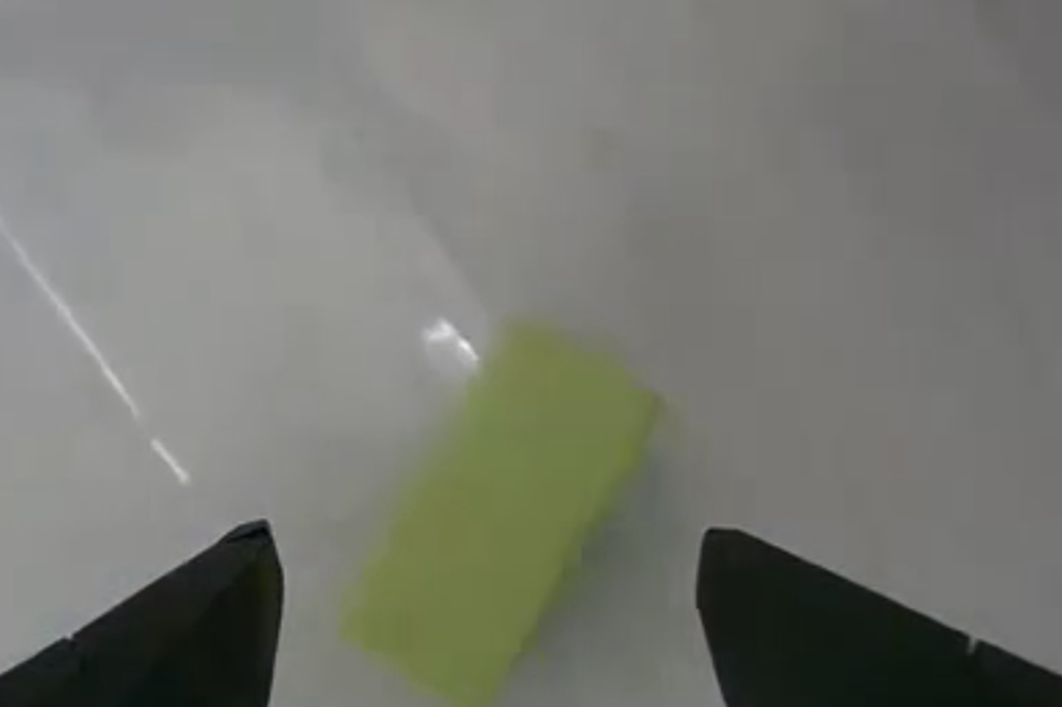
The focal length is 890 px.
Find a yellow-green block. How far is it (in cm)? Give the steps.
Position in the image: (500, 514)
Edge pixels: (400, 672), (599, 349)
Size in pixels = sqrt((599 - 400)^2 + (672 - 349)^2) = 379 px
Physical size ≈ 6.3 cm
Distance = focal length * physical size / size in pixels = 890 * 6.3 / 379 = 14.8 cm
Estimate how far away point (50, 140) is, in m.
0.188
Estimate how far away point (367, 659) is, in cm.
17.5
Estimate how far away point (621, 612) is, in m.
0.173
